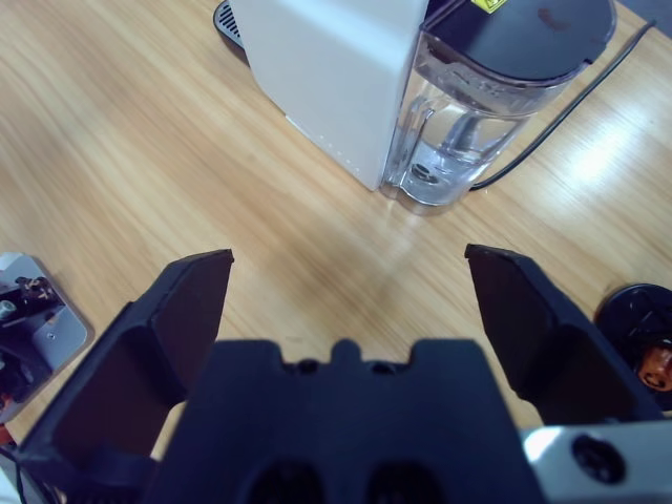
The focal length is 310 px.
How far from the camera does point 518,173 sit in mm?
313

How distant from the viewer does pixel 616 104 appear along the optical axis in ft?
1.095

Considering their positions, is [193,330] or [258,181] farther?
[258,181]

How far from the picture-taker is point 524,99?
0.482 ft

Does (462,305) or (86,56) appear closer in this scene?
(462,305)

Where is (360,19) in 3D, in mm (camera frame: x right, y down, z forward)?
(8, -131, 163)

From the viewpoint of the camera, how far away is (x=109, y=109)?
1.068 ft

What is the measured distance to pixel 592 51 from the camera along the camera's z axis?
143 millimetres

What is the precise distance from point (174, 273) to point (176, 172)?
10.56 inches

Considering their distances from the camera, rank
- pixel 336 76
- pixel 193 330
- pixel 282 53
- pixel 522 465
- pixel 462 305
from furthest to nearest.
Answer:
pixel 462 305 > pixel 282 53 > pixel 336 76 > pixel 193 330 > pixel 522 465

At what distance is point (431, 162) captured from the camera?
8.85 inches

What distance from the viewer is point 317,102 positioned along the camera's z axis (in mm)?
254

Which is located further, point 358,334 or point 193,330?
point 358,334

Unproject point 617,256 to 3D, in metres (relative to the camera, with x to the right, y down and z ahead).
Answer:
(0.261, -0.010, 0.295)

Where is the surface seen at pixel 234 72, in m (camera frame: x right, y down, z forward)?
(-0.120, -0.211, 0.338)

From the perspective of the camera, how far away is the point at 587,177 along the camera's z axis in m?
0.313

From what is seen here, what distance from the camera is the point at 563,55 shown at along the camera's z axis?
5.60 inches

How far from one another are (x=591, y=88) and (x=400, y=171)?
0.265 meters

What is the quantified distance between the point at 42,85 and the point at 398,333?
470mm

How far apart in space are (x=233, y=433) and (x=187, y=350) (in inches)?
1.90

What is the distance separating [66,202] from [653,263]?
0.574 m

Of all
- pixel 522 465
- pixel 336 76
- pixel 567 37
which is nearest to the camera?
pixel 522 465

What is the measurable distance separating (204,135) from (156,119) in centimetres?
5.6
